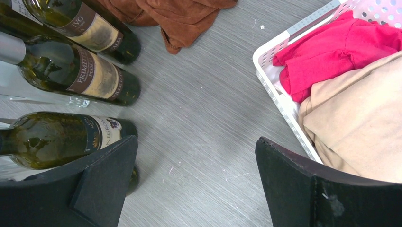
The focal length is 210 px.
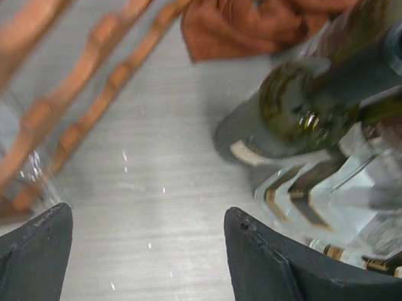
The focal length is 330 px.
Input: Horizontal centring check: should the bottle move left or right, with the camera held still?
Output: left
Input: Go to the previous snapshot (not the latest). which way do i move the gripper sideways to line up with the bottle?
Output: left
